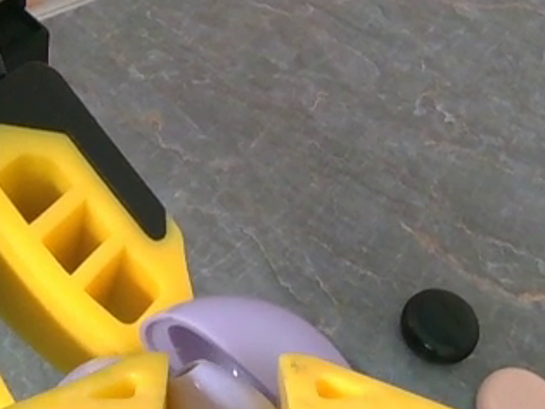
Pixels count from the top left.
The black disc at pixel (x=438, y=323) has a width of 0.049 metres.
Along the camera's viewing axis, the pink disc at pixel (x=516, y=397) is 0.401 metres out.
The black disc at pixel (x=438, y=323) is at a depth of 0.430 metres.
